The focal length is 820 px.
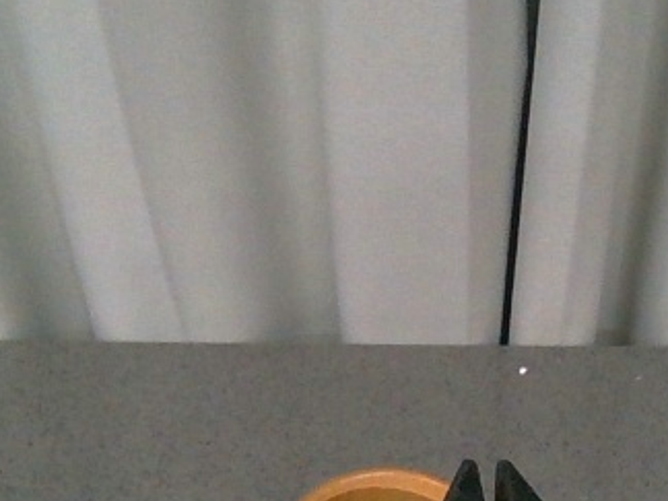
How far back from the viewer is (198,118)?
54.6 cm

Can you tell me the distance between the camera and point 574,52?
494 millimetres

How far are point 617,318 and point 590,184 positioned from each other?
0.151 meters

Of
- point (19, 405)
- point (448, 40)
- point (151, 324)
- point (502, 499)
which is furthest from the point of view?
point (151, 324)

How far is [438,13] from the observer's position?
485 mm

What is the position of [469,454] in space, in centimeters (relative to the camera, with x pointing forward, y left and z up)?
(50.6, -8.5, -12.8)

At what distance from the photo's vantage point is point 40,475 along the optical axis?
1.688ft

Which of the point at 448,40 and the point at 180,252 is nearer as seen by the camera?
the point at 448,40

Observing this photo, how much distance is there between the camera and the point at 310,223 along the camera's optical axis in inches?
24.40

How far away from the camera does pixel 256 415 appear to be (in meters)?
0.552

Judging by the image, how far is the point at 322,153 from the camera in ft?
1.921

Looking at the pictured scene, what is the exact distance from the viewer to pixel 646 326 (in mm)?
626

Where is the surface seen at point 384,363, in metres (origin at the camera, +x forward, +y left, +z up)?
(0.593, -0.037, -0.083)

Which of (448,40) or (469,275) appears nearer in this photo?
(448,40)

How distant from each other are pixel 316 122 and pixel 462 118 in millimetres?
111

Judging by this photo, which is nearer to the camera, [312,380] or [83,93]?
[83,93]

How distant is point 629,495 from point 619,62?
0.876 ft

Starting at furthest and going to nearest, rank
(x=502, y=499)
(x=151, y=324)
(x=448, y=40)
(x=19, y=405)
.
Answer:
1. (x=151, y=324)
2. (x=19, y=405)
3. (x=448, y=40)
4. (x=502, y=499)

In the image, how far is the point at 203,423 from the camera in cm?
54.7

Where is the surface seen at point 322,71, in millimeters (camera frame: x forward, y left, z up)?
(529, 6, 113)

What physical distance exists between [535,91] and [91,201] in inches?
12.19

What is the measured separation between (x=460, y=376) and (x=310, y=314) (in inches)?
5.70

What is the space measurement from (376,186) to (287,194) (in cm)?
8.2
